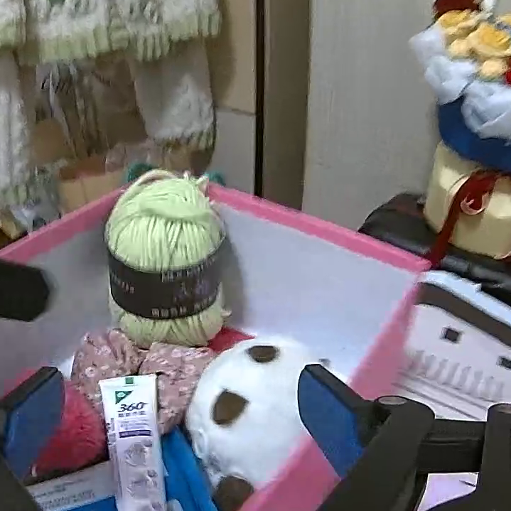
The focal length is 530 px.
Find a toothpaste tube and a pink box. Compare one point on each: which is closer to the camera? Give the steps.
Toothpaste tube: pixel (128, 398), depth ≈ 28.4 cm
Pink box: pixel (326, 286), depth ≈ 31.8 cm
Compare the depths: 28.4 < 31.8
Closer: toothpaste tube
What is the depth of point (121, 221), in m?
0.321
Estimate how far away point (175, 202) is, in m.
0.313
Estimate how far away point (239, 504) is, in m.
0.254
